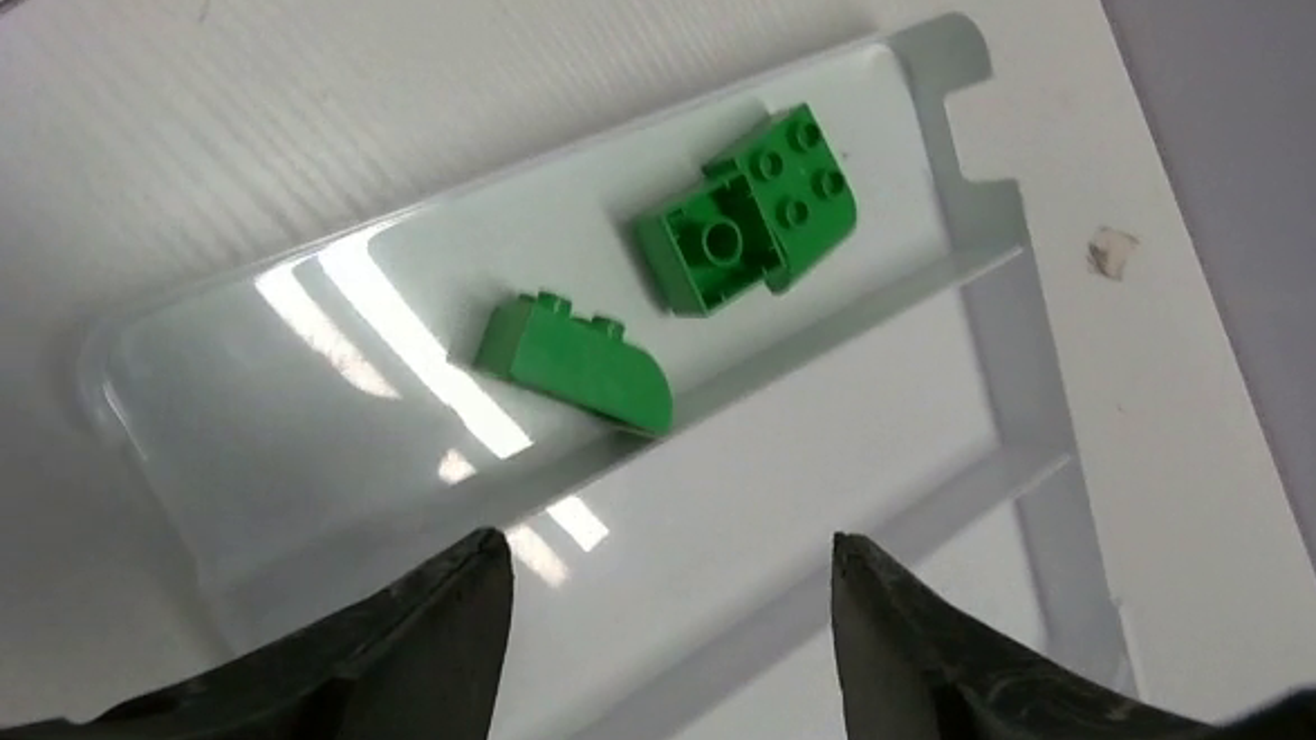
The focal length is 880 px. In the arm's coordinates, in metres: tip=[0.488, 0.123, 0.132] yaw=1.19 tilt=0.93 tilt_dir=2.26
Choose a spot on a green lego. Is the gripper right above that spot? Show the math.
Green lego: at (575, 359)
Where the gripper would land: (464, 475)
Gap right in the image: about 0.019 m
Gap up in the image: about 0.033 m
Image right, in the arm's axes = (cos(yaw), sin(yaw)) = (cos(1.19), sin(1.19)) = (0.372, 0.928)
Image up, in the arm's axes = (-sin(yaw), cos(yaw)) = (-0.928, 0.372)
Move = gap right * image right + gap up * image up = 0.019 * (0.372, 0.928) + 0.033 * (-0.928, 0.372) = (-0.024, 0.030) m
New position = tip + move = (0.488, 0.123) + (-0.024, 0.030) = (0.464, 0.153) m
Distance to move = sqrt((-0.024)^2 + 0.030^2) = 0.038 m
Lined up (within 0.02 m)? 0.038 >= 0.02, so no
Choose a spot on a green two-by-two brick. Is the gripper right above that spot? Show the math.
Green two-by-two brick: at (770, 209)
Where the gripper would land: (464, 475)
Gap right in the image: about 0.085 m
Gap up in the image: about 0.076 m
Image right, in the arm's axes = (cos(yaw), sin(yaw)) = (cos(1.19), sin(1.19)) = (0.372, 0.928)
Image up, in the arm's axes = (-sin(yaw), cos(yaw)) = (-0.928, 0.372)
Move = gap right * image right + gap up * image up = 0.085 * (0.372, 0.928) + 0.076 * (-0.928, 0.372) = (-0.039, 0.107) m
New position = tip + move = (0.488, 0.123) + (-0.039, 0.107) = (0.449, 0.230) m
Distance to move = sqrt((-0.039)^2 + 0.107^2) = 0.114 m
Lined up (within 0.02 m)? 0.114 >= 0.02, so no
